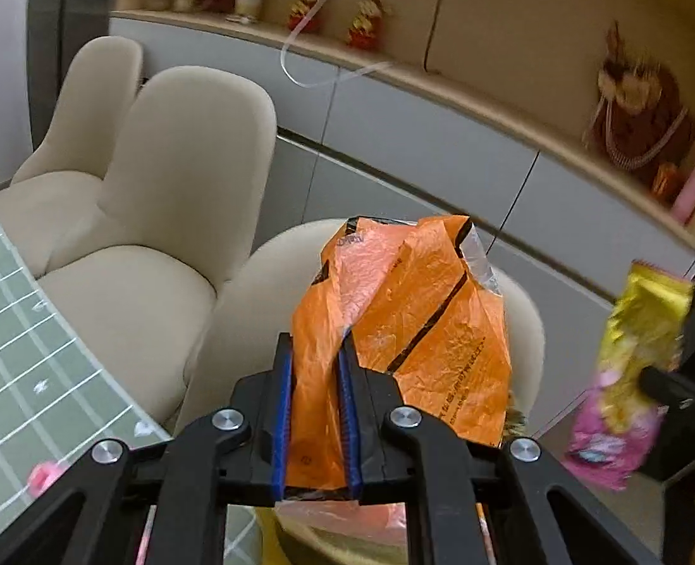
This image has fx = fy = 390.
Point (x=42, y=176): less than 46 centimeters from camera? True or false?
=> False.
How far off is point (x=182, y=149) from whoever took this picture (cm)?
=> About 72 centimeters.
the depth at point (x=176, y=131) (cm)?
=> About 71 centimeters.
